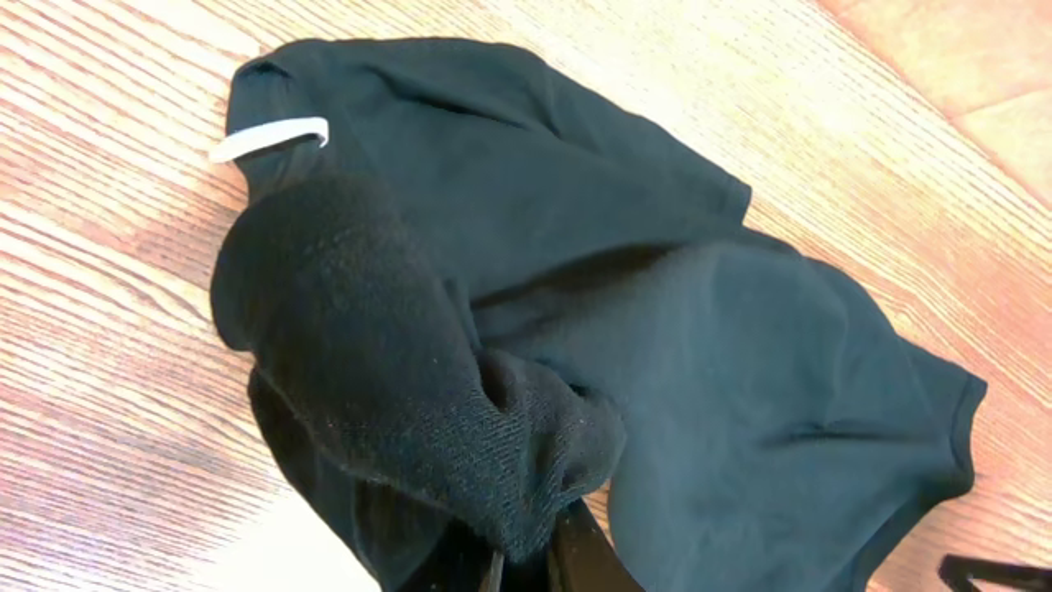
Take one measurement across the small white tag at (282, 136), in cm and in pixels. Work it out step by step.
True span ≈ 5.5 cm
Opposite edges: (212, 148), (327, 129)
Span in pixels = √((327 − 212)² + (148 − 129)²) = 117 px
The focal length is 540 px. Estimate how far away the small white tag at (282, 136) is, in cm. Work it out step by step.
Distance from the camera = focal length × true span / span in pixels = 540 × 5.5 / 117 = 25.4 cm
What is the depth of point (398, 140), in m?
0.289
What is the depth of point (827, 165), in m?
0.406
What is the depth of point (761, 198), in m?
0.383
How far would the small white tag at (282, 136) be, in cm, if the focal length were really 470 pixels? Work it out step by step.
Distance from the camera = focal length × true span / span in pixels = 470 × 5.5 / 117 = 22.1 cm
